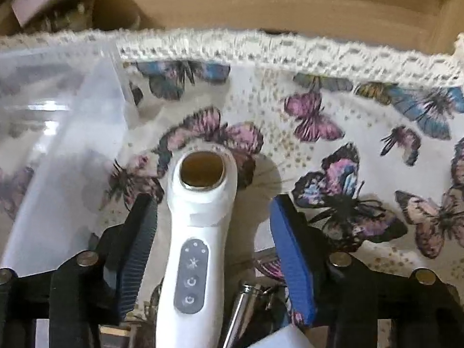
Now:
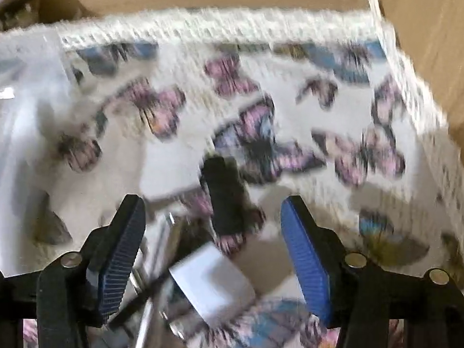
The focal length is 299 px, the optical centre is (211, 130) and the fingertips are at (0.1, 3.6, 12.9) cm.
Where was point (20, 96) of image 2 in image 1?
[67, 109]
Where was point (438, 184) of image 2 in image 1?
out of view
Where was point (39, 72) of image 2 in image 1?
[91, 83]
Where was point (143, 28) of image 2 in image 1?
[214, 47]
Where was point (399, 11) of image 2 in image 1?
out of view
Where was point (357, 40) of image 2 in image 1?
[440, 85]
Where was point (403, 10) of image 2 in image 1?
out of view
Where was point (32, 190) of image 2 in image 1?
[78, 226]
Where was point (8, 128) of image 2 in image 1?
[52, 145]
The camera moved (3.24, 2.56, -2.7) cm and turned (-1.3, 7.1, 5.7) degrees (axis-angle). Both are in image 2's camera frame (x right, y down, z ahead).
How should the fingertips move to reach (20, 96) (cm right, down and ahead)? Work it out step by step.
In image 1: (67, 109)
Lens distortion: too large to triangulate
Estimated depth ≈ 20.3 cm
Right of the camera ≈ -15.4 cm
Down from the camera ≈ -2.7 cm
From the fingertips = (right, down, depth) - fingertips = (-15.4, -2.7, 20.3) - (0.1, 3.6, 12.9) = (-15.5, -6.3, 7.4) cm
Is that point where the fingertips would close? no
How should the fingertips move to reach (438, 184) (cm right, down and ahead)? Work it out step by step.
In image 1: out of view, so can't triangulate
Estimated depth ≈ 17.0 cm
Right of the camera ≈ 16.6 cm
Down from the camera ≈ 4.0 cm
From the fingertips = (right, down, depth) - fingertips = (16.6, 4.0, 17.0) - (0.1, 3.6, 12.9) = (16.5, 0.4, 4.1) cm
Is that point where the fingertips would close? no
